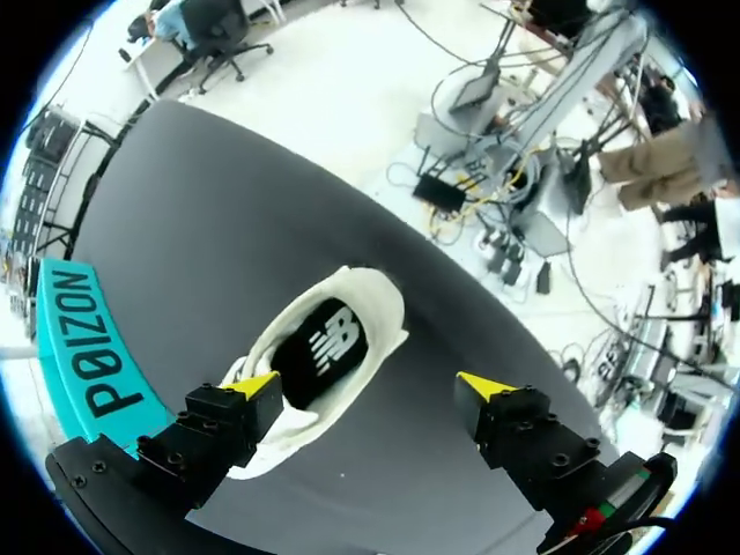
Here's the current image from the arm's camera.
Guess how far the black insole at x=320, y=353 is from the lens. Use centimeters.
around 19.6 cm
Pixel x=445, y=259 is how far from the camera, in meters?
around 0.242 m
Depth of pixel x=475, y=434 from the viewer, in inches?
around 3.1 in
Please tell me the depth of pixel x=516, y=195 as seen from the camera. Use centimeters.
around 82.2 cm
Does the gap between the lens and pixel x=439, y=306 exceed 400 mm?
no
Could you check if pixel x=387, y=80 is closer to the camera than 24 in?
no
